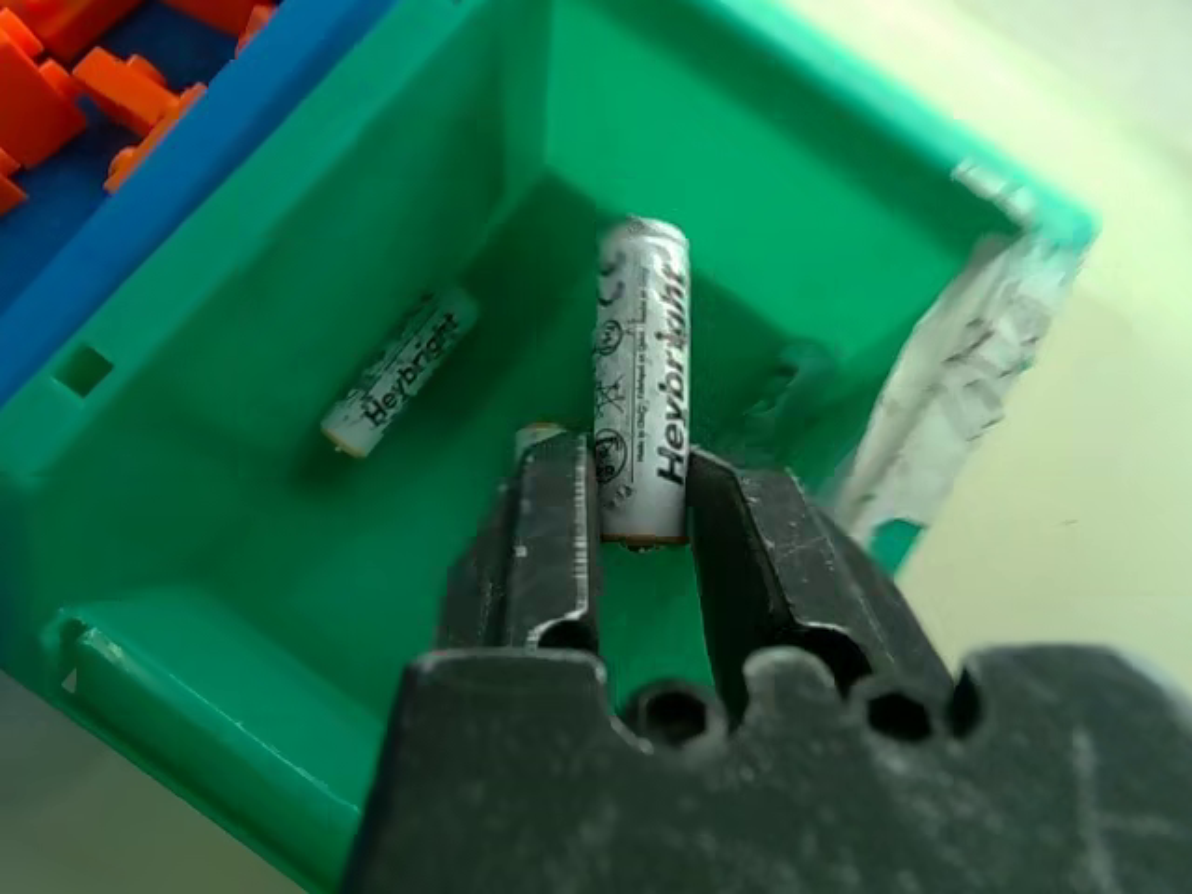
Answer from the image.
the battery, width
1.6 cm.
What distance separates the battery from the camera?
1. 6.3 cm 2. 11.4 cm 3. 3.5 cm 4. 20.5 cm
2
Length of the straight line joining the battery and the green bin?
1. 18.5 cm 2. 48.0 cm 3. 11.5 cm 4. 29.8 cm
3
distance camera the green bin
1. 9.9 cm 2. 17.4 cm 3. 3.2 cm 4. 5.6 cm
2
